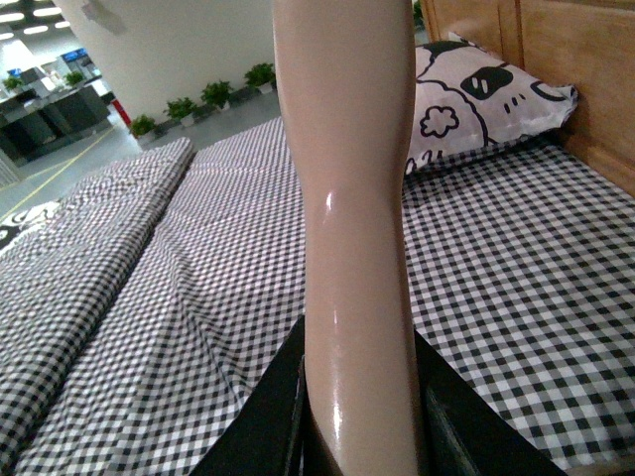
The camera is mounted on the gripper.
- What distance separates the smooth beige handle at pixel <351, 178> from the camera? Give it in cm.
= 9.1
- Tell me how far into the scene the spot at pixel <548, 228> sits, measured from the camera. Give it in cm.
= 59.3
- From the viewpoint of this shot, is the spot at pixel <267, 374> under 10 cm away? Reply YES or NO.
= YES
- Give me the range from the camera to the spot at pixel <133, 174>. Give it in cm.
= 137.0
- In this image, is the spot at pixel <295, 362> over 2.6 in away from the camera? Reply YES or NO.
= YES
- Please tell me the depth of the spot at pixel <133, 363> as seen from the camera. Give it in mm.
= 683
